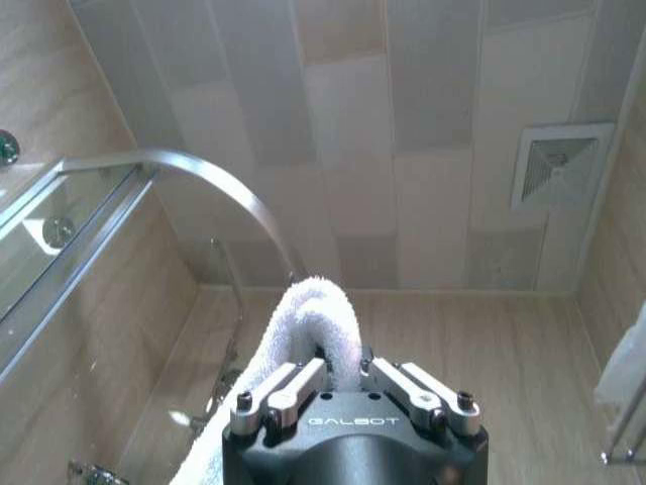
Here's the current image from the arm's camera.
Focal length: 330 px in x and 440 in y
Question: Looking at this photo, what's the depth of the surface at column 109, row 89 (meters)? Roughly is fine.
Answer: Roughly 1.42 m from the viewpoint.

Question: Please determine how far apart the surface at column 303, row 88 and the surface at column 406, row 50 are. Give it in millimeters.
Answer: About 385 mm.

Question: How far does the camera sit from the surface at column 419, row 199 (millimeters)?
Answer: Close to 1373 mm.

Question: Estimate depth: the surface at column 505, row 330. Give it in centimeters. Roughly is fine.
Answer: I'd estimate 144 cm.

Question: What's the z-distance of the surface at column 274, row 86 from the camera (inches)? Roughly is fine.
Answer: It's about 50 in away.

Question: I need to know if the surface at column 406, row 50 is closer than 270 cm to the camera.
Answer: yes

